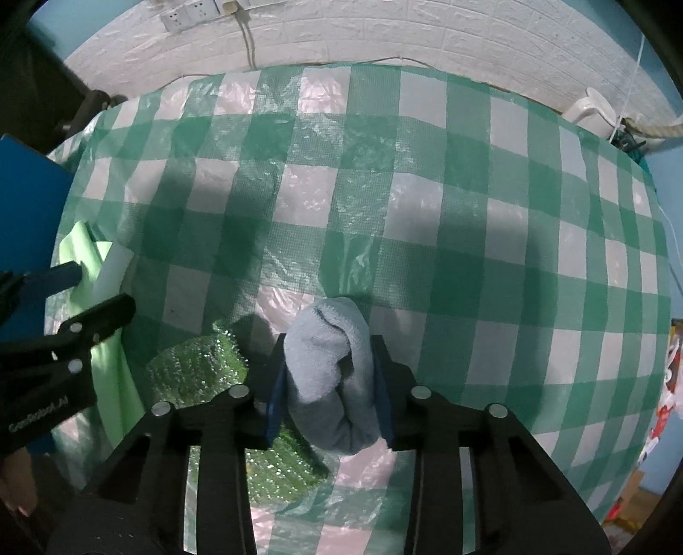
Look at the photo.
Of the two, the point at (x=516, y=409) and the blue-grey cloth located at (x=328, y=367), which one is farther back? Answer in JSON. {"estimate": "point at (x=516, y=409)"}
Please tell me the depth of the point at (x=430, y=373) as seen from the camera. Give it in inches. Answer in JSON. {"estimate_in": 5}
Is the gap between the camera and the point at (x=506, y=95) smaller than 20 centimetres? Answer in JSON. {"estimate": true}
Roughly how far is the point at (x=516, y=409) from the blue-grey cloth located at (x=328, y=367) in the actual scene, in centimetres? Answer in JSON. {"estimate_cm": 12}
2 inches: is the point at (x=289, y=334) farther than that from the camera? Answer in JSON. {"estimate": true}
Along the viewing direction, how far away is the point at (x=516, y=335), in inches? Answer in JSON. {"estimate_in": 5}
